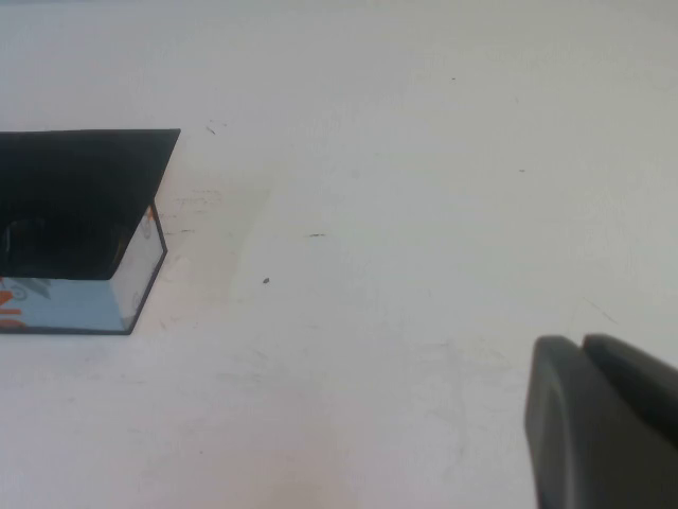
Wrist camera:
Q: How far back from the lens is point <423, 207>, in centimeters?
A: 39.7 cm
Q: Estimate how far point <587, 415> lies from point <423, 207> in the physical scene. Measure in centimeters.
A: 31.6 cm
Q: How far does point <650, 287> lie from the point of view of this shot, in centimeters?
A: 33.4 cm
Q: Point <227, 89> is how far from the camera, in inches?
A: 21.2 in
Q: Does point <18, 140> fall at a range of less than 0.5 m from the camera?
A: Yes
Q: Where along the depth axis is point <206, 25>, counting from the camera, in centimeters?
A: 65.8 cm
